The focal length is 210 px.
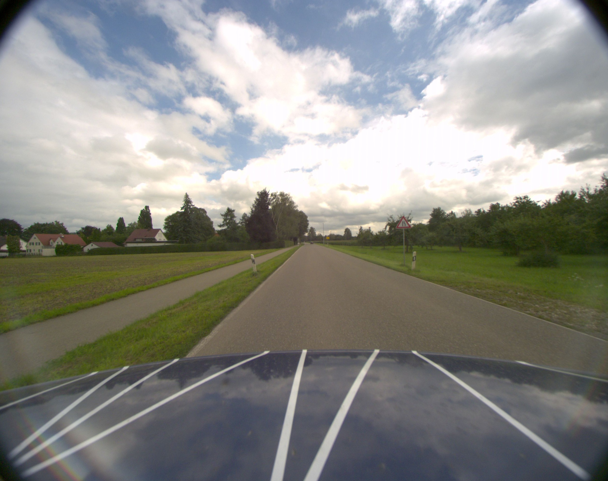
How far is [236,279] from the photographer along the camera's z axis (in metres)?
10.9

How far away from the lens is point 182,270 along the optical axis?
19.1 metres

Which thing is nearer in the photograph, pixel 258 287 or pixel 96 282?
pixel 258 287

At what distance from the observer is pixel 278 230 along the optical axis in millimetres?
73966

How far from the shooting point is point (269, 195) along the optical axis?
73533 mm

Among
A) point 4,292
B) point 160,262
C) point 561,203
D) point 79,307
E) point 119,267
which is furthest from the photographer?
point 561,203

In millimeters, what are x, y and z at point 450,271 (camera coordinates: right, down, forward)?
(7690, 1514, 11284)

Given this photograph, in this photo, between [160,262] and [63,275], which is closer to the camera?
[63,275]

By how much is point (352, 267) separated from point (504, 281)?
6.86 meters

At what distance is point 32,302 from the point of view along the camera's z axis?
381 inches

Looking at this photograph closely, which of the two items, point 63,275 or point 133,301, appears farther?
point 63,275

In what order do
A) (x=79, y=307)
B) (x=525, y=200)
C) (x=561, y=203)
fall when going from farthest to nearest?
1. (x=525, y=200)
2. (x=561, y=203)
3. (x=79, y=307)

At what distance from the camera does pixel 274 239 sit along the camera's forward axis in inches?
2858

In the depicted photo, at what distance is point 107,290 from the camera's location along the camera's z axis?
449 inches

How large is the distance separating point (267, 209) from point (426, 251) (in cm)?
4887

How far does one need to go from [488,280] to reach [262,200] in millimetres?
68734

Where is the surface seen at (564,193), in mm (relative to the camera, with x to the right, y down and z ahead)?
(47445, -9067, 39088)

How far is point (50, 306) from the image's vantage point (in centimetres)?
850

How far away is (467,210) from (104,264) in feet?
272

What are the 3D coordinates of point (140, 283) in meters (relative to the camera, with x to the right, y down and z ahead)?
(-10.20, 2.51, 13.21)

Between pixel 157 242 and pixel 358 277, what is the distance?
297 feet

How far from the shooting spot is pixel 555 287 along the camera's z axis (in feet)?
24.5

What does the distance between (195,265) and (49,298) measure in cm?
1342
